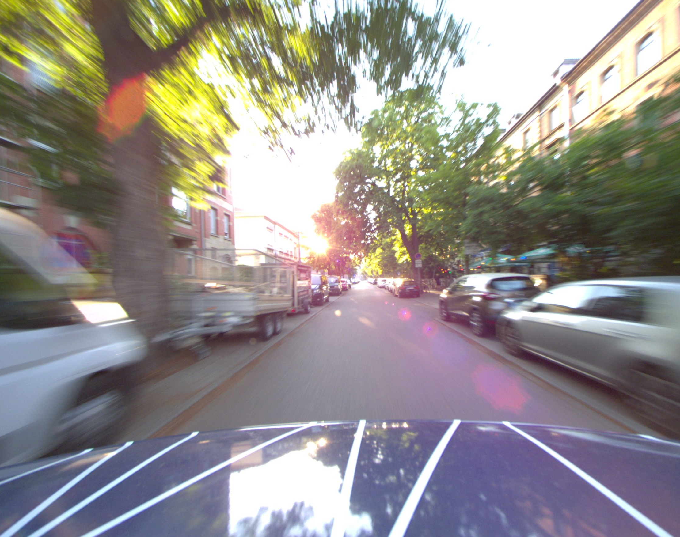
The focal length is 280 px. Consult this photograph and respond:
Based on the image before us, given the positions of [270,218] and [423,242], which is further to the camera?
[270,218]

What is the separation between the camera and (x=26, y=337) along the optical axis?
224cm

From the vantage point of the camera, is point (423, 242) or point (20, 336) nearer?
point (20, 336)

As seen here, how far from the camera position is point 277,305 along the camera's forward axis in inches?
306

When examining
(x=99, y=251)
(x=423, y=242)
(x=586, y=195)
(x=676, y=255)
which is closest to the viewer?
(x=99, y=251)

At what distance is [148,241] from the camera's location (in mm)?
4960

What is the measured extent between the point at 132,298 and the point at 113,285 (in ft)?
1.05

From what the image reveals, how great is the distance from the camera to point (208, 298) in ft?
20.3

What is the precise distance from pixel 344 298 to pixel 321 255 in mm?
10730

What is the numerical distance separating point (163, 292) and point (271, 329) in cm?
283

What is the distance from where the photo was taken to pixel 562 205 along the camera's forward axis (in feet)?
26.9

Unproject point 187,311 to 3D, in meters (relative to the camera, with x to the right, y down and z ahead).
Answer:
(-3.19, 0.92, 6.16)

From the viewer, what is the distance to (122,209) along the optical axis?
478 cm

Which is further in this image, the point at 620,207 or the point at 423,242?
the point at 423,242

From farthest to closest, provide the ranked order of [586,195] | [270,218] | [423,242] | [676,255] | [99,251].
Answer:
[270,218] → [423,242] → [586,195] → [676,255] → [99,251]

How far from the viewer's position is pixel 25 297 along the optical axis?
221cm

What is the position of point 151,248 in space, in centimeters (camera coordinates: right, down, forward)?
(-312, -31, 499)

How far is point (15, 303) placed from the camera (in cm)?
217

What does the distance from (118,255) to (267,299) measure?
3214mm

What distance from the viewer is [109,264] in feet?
15.3

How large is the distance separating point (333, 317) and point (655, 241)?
33.8 ft

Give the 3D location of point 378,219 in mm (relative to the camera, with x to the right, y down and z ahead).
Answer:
(3561, -4315, 24921)

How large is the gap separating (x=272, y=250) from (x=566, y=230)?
33425 mm
